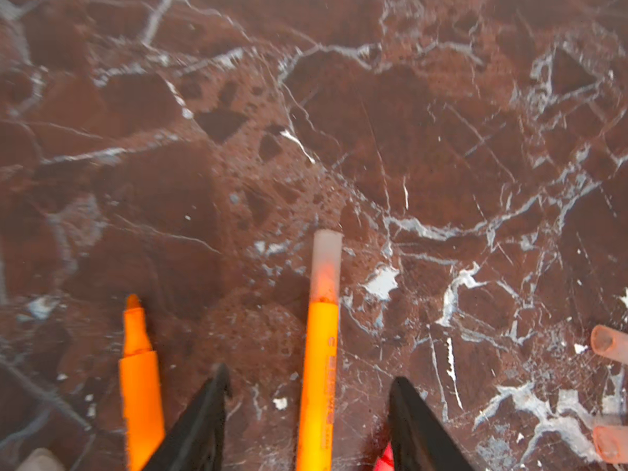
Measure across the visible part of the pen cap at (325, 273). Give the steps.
True span ≈ 3.5 cm
Edges: (323, 300), (329, 230)
Apparent span = √((329 - 323)² + (300 - 230)²) = 70 px
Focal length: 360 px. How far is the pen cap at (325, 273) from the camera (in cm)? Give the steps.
Depth = focal length × true span / apparent span = 360 × 3.5 / 70 = 18.0 cm
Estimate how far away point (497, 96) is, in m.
0.256
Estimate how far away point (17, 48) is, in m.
0.215
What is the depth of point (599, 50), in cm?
28.6
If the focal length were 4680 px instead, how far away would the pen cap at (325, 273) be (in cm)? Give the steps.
Depth = focal length × true span / apparent span = 4680 × 3.5 / 70 = 234.0 cm
